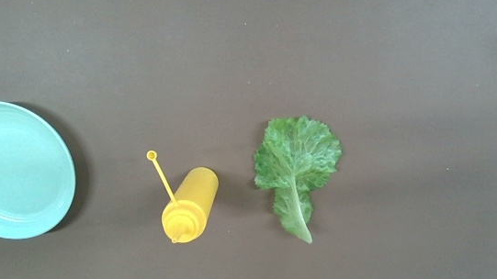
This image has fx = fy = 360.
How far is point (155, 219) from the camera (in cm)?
52.8
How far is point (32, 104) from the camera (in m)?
0.488
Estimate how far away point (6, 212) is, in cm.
52.4
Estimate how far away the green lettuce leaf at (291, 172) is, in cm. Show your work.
Actual span ≈ 14.1 cm
Opposite edges: (277, 215), (310, 119)
Span in the image = sqrt((310 - 277)^2 + (215 - 119)^2) = 102 px
Depth = focal length * actual span / span in the image = 360 * 14.1 / 102 = 49.8 cm
